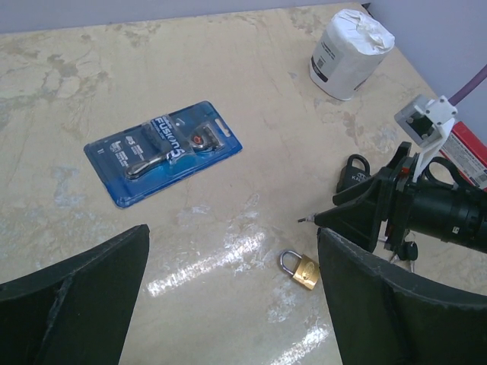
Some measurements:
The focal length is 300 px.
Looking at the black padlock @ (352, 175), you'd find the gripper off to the left in this shot.
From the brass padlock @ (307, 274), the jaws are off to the left as seen in the photo.
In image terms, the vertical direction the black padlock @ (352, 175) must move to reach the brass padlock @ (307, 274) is down.
